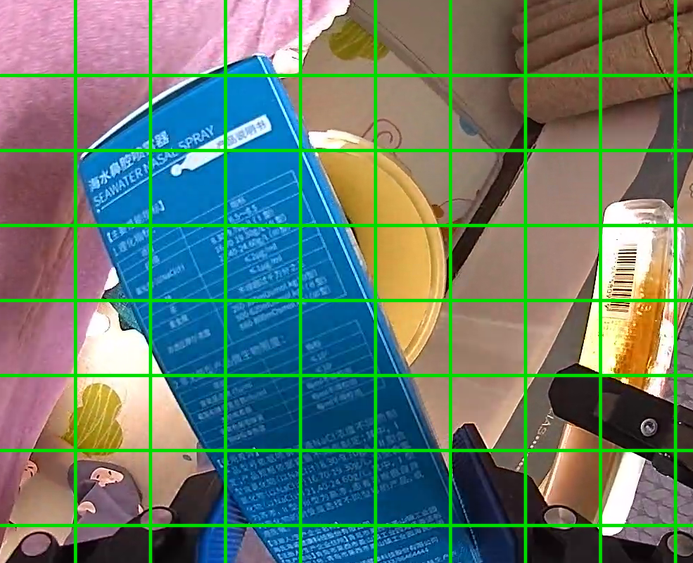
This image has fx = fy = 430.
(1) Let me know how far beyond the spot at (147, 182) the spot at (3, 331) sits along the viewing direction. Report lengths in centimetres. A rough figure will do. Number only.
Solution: 8
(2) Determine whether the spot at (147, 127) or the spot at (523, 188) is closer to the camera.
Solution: spot at (147, 127)
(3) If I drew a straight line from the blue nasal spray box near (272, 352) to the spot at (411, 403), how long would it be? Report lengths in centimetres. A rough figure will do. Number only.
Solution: 3
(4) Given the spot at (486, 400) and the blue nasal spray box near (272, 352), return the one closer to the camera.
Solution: blue nasal spray box near (272, 352)
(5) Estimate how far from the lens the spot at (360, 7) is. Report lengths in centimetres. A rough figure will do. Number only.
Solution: 69
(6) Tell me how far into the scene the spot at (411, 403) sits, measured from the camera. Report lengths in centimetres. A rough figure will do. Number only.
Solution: 8
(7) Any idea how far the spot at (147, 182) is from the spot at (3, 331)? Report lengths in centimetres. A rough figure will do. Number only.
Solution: 15
